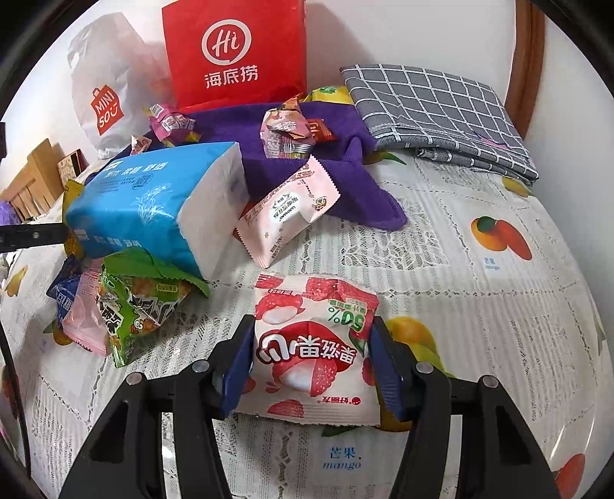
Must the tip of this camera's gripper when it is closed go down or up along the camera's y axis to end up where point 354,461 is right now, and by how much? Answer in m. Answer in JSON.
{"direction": "down", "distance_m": 0.053}

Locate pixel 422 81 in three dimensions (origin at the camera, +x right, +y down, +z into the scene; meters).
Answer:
(0.196, -0.318, 0.295)

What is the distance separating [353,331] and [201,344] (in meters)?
0.082

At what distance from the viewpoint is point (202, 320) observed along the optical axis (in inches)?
4.93

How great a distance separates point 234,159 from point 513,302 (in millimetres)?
232

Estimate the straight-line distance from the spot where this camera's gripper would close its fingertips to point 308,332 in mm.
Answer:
29

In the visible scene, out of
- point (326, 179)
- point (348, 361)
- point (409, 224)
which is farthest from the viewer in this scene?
point (409, 224)

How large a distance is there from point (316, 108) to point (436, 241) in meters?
0.264

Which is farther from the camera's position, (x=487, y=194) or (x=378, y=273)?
(x=487, y=194)

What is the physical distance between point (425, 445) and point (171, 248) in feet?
0.477

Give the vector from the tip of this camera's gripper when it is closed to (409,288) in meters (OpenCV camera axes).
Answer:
(0.060, -0.020, 0.010)

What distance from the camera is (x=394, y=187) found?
0.681ft

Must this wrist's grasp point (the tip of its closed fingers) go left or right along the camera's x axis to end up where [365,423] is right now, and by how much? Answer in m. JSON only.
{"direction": "right", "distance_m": 0.022}

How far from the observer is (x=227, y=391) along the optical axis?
6.7cm

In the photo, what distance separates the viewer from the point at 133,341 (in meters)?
0.101

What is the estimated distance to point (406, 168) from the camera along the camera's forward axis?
0.234 m

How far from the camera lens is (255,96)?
0.303 meters

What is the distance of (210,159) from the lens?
0.130 m

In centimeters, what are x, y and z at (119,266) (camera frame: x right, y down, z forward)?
(-8.2, 0.2, 7.6)

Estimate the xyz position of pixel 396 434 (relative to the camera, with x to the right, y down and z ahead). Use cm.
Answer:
(4.0, 8.1, 8.4)

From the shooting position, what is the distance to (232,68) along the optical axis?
262 millimetres

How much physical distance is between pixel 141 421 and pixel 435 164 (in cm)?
33.6

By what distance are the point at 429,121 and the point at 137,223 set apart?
1.177 feet

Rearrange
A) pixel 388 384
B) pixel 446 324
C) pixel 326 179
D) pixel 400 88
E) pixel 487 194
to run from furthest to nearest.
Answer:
1. pixel 400 88
2. pixel 487 194
3. pixel 326 179
4. pixel 446 324
5. pixel 388 384

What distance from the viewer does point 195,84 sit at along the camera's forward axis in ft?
0.918

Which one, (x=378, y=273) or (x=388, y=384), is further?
(x=378, y=273)

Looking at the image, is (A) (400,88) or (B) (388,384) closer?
(B) (388,384)
